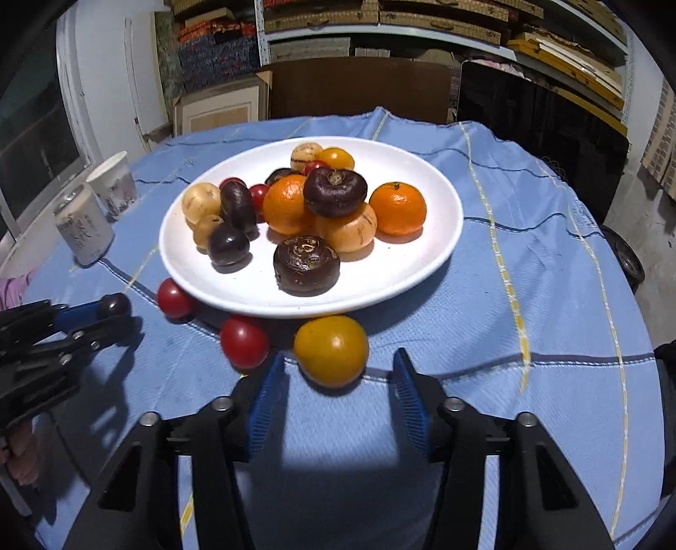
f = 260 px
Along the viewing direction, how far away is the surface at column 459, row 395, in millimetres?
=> It's 112 mm away.
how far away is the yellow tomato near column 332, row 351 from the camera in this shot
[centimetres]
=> The camera is 11.6 cm from the yellow tomato near column 332, row 351.
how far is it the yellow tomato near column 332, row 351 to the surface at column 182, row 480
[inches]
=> approx 4.6 in
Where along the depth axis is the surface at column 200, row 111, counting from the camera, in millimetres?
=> Close to 1014 mm.
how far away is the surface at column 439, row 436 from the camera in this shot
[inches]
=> The camera is 2.6 in from the surface at column 439, row 436.
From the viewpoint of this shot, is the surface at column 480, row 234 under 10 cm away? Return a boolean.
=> False
